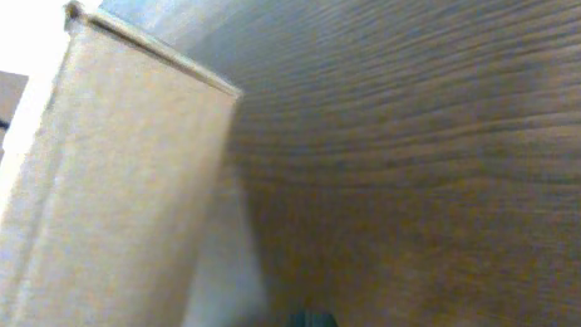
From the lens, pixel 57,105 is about 85 mm away.
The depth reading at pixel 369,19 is 164 mm.
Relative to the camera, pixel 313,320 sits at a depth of 83 mm.
